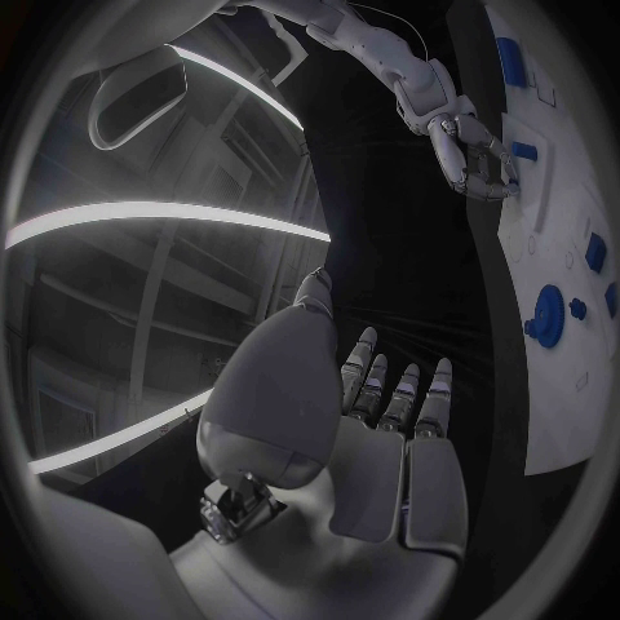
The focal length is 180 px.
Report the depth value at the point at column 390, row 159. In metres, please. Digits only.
1.107
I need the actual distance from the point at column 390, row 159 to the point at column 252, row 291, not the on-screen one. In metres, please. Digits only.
2.212
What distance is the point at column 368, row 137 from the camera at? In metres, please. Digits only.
1.138
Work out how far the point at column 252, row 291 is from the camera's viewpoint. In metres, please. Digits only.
2.541
